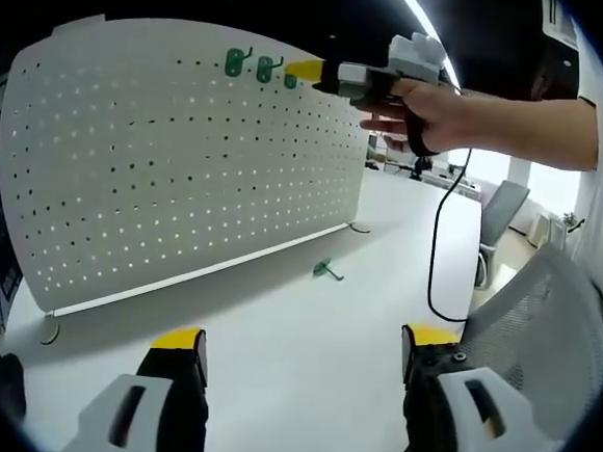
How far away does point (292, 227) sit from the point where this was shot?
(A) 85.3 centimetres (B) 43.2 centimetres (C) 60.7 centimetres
(B)
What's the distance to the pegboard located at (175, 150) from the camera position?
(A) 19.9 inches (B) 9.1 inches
(B)
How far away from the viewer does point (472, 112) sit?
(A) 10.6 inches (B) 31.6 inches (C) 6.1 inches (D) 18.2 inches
(C)
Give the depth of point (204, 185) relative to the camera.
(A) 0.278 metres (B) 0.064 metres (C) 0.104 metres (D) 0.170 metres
(A)
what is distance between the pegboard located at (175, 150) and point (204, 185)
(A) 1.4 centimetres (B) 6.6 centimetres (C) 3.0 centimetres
(B)
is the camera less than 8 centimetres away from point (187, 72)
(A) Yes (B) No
(B)
